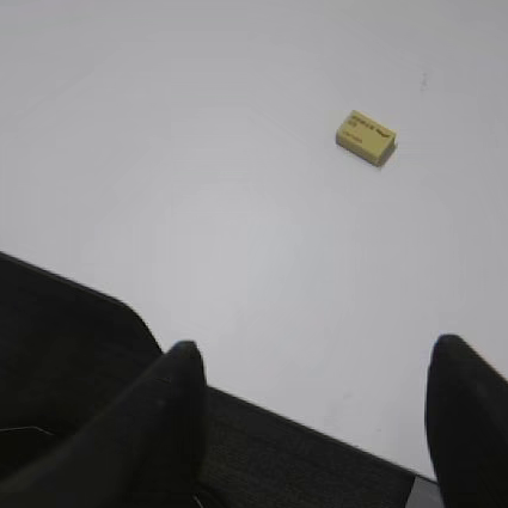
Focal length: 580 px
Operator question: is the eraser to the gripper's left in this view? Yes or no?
no
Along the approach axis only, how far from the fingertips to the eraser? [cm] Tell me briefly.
25.9 cm.
